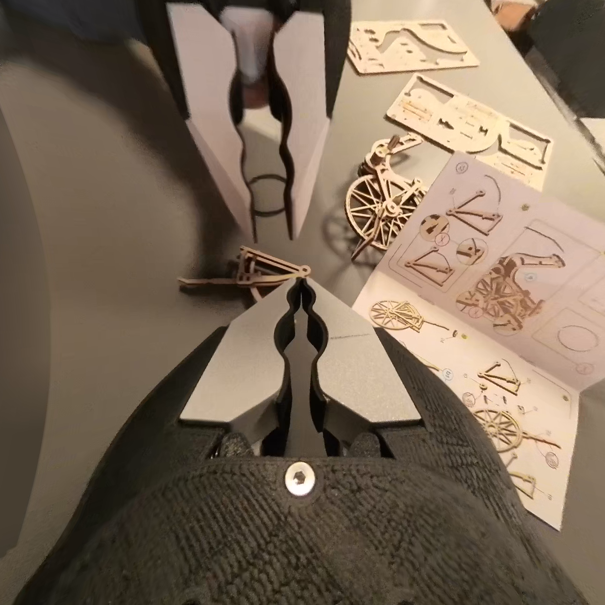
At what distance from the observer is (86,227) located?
0.172m

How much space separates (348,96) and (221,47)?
0.192 m

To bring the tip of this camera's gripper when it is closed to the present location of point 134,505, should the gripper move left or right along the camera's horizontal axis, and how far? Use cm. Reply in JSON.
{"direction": "left", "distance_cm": 3.1}

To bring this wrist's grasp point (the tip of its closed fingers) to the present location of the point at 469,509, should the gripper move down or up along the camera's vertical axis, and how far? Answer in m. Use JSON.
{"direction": "down", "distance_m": 0.051}

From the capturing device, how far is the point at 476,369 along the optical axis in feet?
0.564

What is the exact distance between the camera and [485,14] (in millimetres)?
359

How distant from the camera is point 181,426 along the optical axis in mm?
64

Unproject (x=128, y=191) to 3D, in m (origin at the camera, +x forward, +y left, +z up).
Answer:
(0.186, 0.128, 0.081)

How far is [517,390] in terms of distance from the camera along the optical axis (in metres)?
0.170

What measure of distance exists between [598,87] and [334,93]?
470 millimetres

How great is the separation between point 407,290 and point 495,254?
0.057 m

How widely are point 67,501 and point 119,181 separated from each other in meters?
0.198

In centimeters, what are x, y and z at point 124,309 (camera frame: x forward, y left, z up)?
(15.7, 11.0, -0.5)

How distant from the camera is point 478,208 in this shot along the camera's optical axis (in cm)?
15.9

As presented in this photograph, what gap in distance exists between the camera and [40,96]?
0.206 m

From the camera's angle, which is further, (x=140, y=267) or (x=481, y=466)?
(x=140, y=267)

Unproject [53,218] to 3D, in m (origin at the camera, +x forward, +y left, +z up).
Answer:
(0.171, 0.168, 0.057)

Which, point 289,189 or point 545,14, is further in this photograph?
point 545,14

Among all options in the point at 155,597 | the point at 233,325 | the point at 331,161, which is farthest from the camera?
the point at 331,161

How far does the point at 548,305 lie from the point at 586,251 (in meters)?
0.036

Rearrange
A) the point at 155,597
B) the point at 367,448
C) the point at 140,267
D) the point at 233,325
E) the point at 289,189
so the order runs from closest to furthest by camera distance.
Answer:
the point at 155,597, the point at 367,448, the point at 233,325, the point at 289,189, the point at 140,267

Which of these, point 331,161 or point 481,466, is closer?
point 481,466

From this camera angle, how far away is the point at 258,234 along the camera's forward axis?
0.188 meters

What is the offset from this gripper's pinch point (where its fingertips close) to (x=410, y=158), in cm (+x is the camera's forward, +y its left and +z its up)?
(8.4, -10.1, 12.2)

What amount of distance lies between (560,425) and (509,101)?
13.40 inches

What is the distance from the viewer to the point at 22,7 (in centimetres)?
23.0

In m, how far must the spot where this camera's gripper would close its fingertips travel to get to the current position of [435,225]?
0.098
